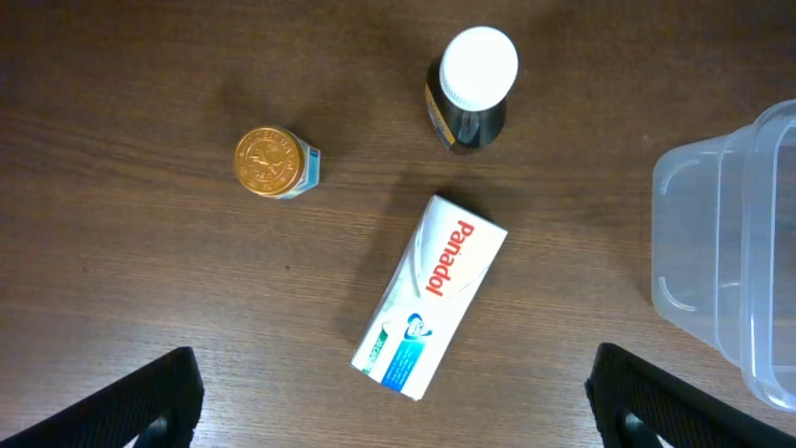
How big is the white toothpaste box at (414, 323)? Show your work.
True size ≈ 12.0 cm
Opposite edges: (384, 385), (470, 213)
Size in the image = √((470 − 384)² + (385 − 213)²) = 192 px
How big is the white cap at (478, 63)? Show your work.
True size ≈ 3.2 cm
Opposite edges: (478, 26), (478, 110)
Size in the image = 110 − 26 = 84 px
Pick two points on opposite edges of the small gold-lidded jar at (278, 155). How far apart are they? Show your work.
True size ≈ 3.9 cm
Opposite edges: (271, 197), (283, 128)
Size in the image = √((283 − 271)² + (197 − 128)²) = 70 px
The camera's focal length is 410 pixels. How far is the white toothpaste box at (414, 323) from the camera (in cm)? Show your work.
Depth = focal length × true size ÷ size in the image = 410 × 12.0 ÷ 192 = 25.6 cm
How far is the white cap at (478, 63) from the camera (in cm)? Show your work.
Depth = focal length × true size ÷ size in the image = 410 × 3.2 ÷ 84 = 15.6 cm
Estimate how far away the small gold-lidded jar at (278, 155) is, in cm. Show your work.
Depth = focal length × true size ÷ size in the image = 410 × 3.9 ÷ 70 = 22.8 cm
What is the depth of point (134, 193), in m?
0.29
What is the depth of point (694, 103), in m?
0.26
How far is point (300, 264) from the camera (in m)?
0.28
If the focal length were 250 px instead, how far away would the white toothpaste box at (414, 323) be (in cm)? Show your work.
Depth = focal length × true size ÷ size in the image = 250 × 12.0 ÷ 192 = 15.6 cm
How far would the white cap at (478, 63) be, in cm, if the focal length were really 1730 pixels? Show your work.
Depth = focal length × true size ÷ size in the image = 1730 × 3.2 ÷ 84 = 65.9 cm
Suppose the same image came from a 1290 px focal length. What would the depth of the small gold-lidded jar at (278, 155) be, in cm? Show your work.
Depth = focal length × true size ÷ size in the image = 1290 × 3.9 ÷ 70 = 71.9 cm
